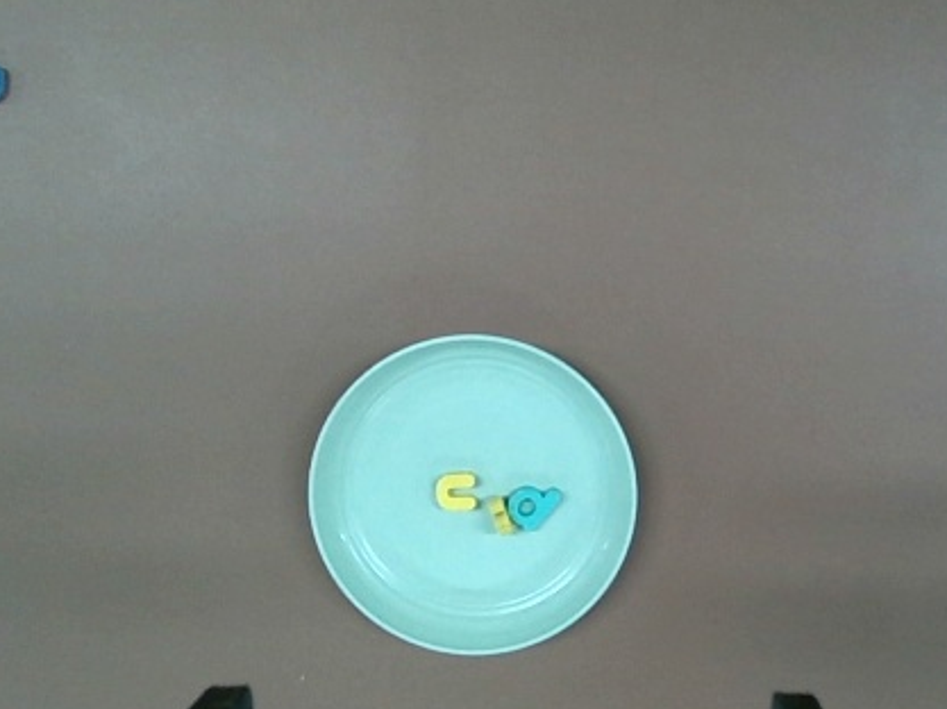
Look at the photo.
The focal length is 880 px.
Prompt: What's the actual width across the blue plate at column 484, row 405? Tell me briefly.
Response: Maybe 19.8 cm.

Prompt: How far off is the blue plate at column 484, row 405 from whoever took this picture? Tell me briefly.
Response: That's 54.3 cm.

